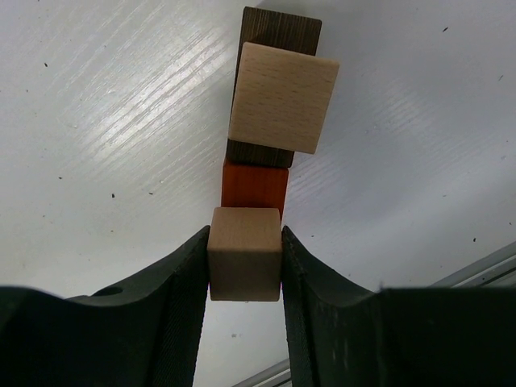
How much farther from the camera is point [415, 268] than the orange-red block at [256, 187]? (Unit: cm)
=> 5.9
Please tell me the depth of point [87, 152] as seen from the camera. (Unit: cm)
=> 16.6
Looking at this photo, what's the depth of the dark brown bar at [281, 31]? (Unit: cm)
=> 11.7
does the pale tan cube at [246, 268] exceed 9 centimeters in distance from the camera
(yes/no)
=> yes
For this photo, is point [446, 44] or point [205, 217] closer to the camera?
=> point [446, 44]
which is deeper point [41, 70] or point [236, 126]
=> point [41, 70]
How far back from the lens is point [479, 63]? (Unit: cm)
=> 15.0
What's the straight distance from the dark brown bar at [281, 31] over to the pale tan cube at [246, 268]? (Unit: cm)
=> 9.2
